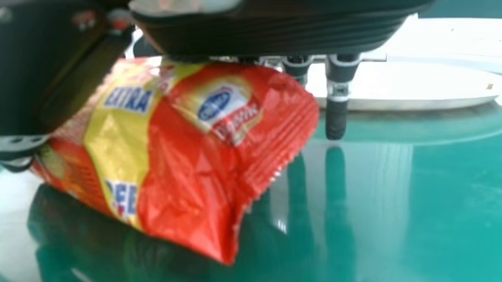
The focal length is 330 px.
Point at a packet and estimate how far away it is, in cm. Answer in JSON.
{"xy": [175, 145], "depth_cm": 8.5}
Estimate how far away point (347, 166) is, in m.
0.155
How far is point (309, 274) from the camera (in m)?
0.086
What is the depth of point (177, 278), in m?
0.088
